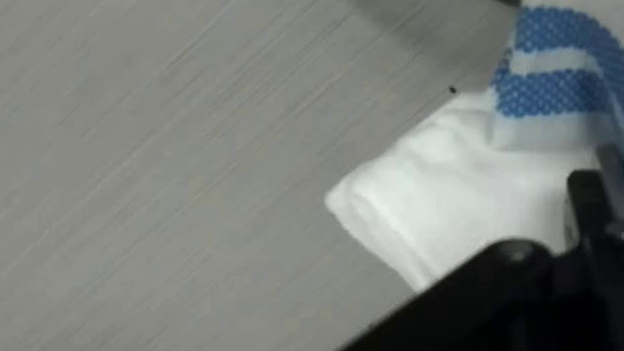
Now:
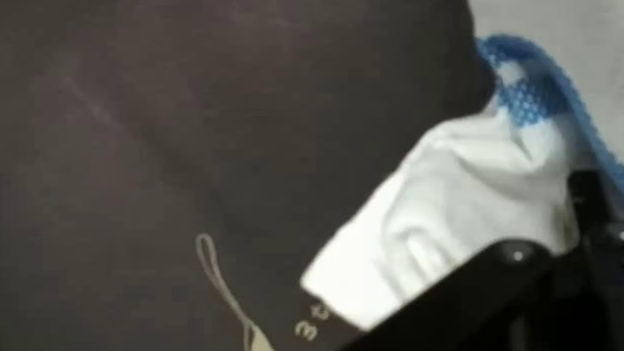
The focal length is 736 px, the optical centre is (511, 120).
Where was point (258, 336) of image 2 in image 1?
out of view
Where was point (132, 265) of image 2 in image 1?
out of view
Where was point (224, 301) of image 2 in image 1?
out of view
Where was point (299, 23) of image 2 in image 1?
out of view
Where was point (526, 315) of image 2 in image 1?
on the gripper
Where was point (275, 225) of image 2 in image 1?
out of view
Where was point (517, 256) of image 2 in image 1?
on the gripper
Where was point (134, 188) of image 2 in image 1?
out of view
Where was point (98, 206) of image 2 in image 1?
out of view
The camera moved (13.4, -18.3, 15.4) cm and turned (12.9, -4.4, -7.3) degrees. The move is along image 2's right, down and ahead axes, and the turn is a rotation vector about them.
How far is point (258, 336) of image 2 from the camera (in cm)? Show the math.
Same point in image 1: out of view, so can't triangulate
Depth by eye ≈ 19.5 cm
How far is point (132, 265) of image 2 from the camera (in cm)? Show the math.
Same point in image 1: out of view, so can't triangulate
Depth by eye ≈ 19.1 cm
